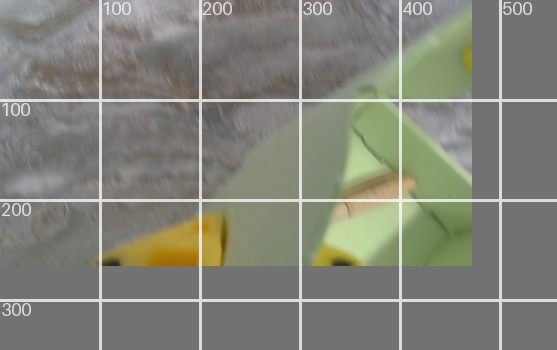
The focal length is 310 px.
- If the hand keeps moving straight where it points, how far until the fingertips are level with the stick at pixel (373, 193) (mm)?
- About 94 millimetres.
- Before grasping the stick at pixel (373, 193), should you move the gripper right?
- Yes.
